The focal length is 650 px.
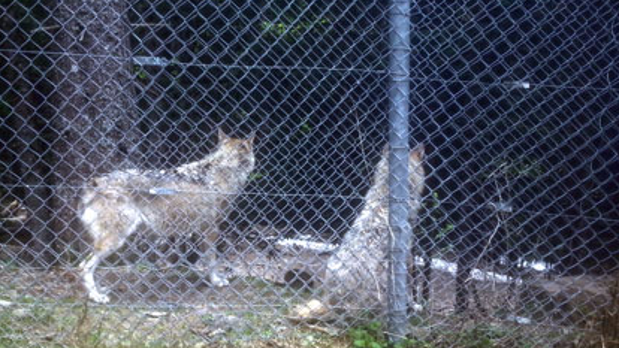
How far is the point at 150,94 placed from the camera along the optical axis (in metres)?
4.05

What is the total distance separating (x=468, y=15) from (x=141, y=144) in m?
2.26

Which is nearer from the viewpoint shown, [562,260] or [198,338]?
[198,338]

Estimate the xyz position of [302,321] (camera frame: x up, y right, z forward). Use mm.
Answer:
(-817, -38, 3570)

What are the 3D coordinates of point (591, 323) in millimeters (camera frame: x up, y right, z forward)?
(-793, 1485, 3519)

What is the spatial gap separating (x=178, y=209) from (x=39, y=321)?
1.85m

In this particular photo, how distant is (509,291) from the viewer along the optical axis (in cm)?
384

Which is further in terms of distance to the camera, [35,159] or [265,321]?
[35,159]

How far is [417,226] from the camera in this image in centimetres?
400

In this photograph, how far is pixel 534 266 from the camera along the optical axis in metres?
3.99

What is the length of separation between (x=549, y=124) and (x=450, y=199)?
2.31 feet

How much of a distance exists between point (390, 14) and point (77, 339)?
2.27 metres

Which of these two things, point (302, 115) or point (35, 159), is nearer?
point (302, 115)

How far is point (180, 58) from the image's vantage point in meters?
3.86

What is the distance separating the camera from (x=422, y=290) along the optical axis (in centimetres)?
383

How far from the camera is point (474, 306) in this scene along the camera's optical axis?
12.4ft

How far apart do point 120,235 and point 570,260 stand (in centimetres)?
305

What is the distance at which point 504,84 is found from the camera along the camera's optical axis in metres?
3.63

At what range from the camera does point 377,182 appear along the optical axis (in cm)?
402

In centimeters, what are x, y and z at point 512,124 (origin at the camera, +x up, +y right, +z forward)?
(28, 117, 388)

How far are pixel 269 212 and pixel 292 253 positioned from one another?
0.30 meters
